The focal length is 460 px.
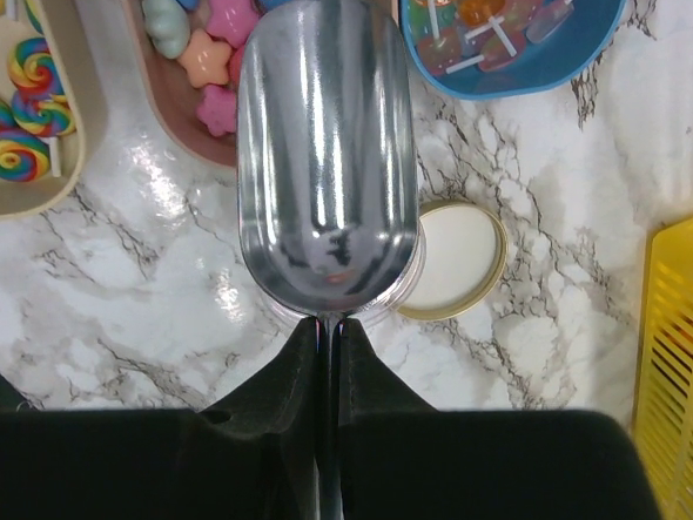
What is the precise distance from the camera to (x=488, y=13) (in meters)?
0.21

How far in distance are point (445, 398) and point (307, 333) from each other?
280mm

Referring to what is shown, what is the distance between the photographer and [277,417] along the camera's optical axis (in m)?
0.07

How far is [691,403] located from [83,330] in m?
0.42

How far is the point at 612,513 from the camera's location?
30 mm

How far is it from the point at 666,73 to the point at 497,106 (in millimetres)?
108

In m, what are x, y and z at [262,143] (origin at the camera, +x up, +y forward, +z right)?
(0.035, 0.138, -0.025)

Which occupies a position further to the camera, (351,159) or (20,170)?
(20,170)

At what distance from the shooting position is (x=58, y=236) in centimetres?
23.9

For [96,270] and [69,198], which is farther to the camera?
[96,270]

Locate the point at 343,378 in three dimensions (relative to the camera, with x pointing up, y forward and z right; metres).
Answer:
(-0.024, 0.094, -0.001)

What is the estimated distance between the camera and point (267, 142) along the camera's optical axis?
0.14 metres

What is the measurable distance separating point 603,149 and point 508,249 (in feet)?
0.28

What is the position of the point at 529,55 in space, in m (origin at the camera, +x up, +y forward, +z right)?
(0.101, 0.228, 0.091)

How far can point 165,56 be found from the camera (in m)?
0.19

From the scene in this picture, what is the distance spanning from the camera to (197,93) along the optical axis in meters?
0.21

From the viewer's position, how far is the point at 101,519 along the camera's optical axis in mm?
30

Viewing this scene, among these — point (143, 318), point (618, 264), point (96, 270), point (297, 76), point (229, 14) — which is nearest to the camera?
point (297, 76)

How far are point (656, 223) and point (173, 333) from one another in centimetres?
34.0

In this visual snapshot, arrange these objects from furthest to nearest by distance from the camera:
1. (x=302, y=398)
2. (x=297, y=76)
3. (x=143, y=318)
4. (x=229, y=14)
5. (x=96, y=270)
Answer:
(x=143, y=318) → (x=96, y=270) → (x=229, y=14) → (x=297, y=76) → (x=302, y=398)

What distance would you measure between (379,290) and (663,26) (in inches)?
9.58

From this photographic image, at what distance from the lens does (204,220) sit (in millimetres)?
252

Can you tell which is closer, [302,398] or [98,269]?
[302,398]
